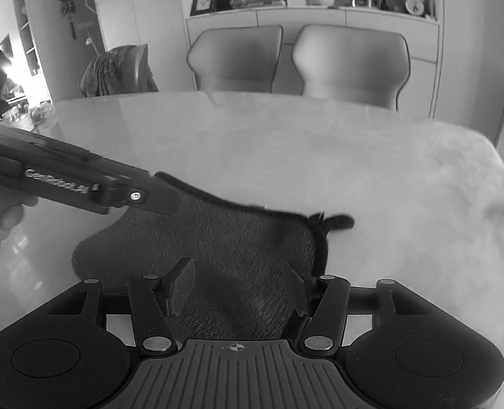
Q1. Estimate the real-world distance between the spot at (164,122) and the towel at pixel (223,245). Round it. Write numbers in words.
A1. Thirty-eight centimetres.

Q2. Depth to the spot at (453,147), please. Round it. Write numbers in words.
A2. Thirty-five centimetres.

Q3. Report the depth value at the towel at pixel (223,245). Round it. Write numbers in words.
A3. Twenty-two centimetres.

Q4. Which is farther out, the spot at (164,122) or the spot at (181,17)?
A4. The spot at (181,17).

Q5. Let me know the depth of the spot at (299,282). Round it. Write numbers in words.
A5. Eleven centimetres.

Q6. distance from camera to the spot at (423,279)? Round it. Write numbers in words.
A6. Nineteen centimetres.

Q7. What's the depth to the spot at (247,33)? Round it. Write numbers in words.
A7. One hundred four centimetres.

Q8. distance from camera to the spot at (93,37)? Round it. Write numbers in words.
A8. One hundred fifty-three centimetres.

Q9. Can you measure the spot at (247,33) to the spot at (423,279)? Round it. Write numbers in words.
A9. One hundred eighteen centimetres.

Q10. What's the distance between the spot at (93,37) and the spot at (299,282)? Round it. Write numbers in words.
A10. Two hundred twenty-nine centimetres.

